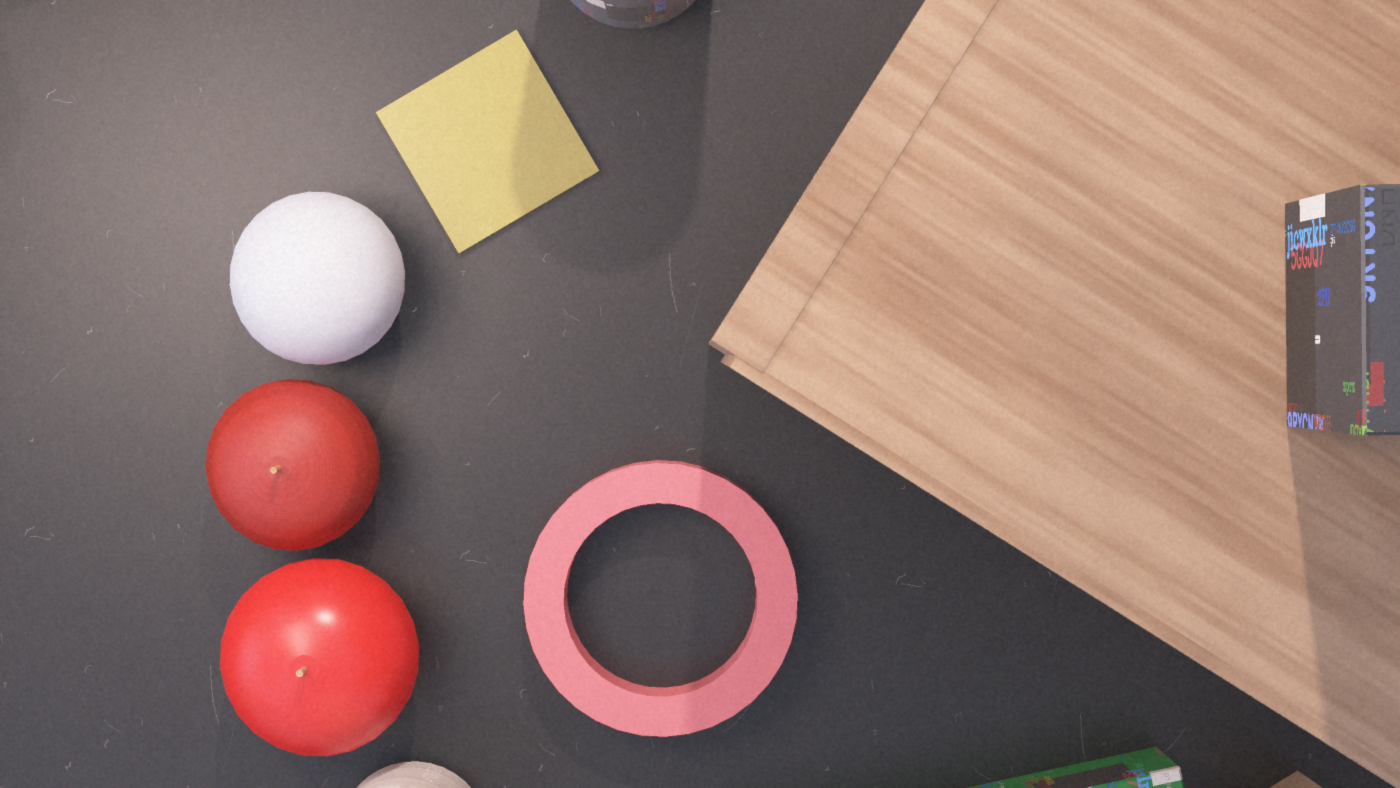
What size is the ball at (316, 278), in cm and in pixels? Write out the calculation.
Real size ≈ 6.5 cm
Edge pixels: (230, 278), (404, 278)
Size in pixels = 404 − 230 = 174 px
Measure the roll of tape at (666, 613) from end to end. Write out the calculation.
Real size ≈ 10.7 cm
Edge pixels: (598, 476), (721, 721)
Size in pixels = √((721 − 598)² + (721 − 476)²) = 274 px
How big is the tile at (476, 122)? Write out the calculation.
Real size ≈ 6.5 cm
Edge pixels: (446, 71), (529, 212)
Size in pixels = √((529 − 446)² + (212 − 71)²) = 164 px
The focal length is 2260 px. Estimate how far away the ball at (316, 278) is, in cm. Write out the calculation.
Distance from the camera = focal length × real size ÷ size in pixels = 2260 × 6.5 ÷ 174 = 84.4 cm
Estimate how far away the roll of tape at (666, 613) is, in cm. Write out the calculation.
Distance from the camera = focal length × real size ÷ size in pixels = 2260 × 10.7 ÷ 274 = 88.3 cm
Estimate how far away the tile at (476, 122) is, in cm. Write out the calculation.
Distance from the camera = focal length × real size ÷ size in pixels = 2260 × 6.5 ÷ 164 = 89.6 cm
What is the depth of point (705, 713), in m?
0.885
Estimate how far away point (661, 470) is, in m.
0.883
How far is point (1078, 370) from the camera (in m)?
0.597
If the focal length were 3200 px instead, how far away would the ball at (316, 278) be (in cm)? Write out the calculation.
Distance from the camera = focal length × real size ÷ size in pixels = 3200 × 6.5 ÷ 174 = 119.5 cm
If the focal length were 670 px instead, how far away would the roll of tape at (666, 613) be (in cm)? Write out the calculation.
Distance from the camera = focal length × real size ÷ size in pixels = 670 × 10.7 ÷ 274 = 26.2 cm
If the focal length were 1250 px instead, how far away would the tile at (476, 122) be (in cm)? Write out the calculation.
Distance from the camera = focal length × real size ÷ size in pixels = 1250 × 6.5 ÷ 164 = 49.5 cm
